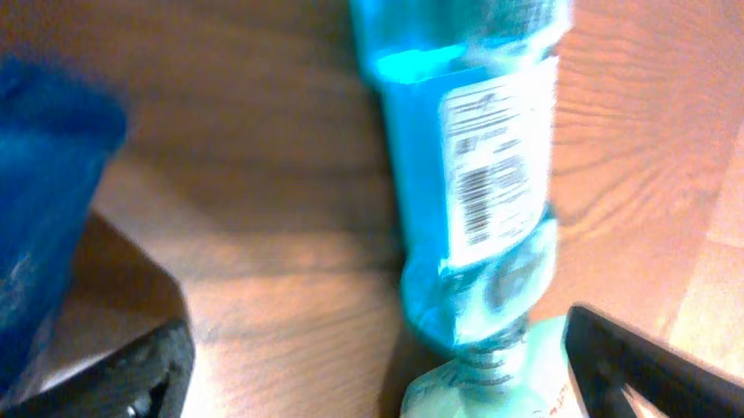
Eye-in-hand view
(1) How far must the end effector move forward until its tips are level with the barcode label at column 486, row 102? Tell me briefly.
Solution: Something like 3.5 cm.
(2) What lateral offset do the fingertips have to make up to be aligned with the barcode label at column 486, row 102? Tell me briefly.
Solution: 3.2 cm to the right, approximately.
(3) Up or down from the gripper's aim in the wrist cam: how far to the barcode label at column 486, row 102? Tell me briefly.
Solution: 5.4 cm up relative to the gripper axis.
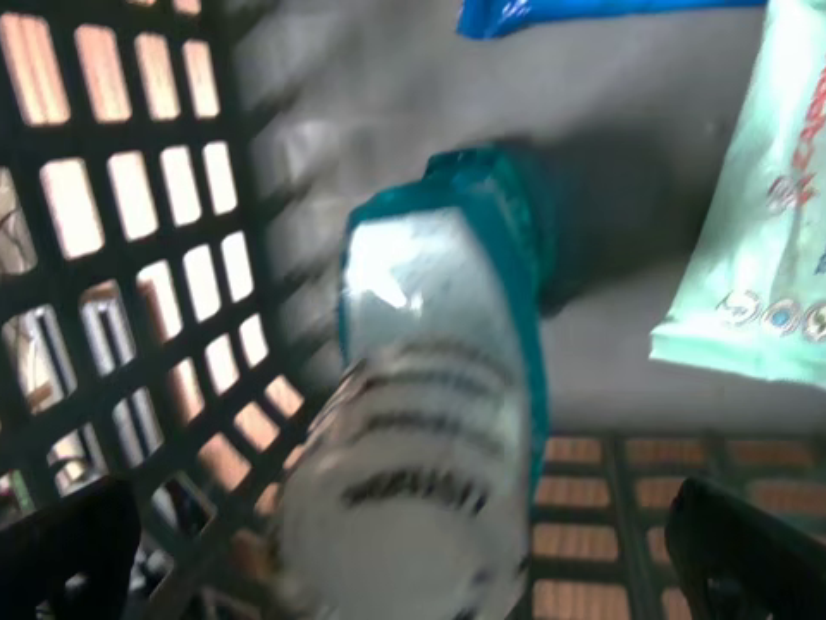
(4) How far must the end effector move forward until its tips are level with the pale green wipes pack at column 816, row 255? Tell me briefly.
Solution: Something like 9.9 cm.
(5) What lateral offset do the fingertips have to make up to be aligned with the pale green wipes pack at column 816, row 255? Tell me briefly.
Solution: 13.6 cm to the right, approximately.
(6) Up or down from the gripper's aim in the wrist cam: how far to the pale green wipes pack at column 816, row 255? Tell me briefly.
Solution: 1.0 cm up relative to the gripper axis.
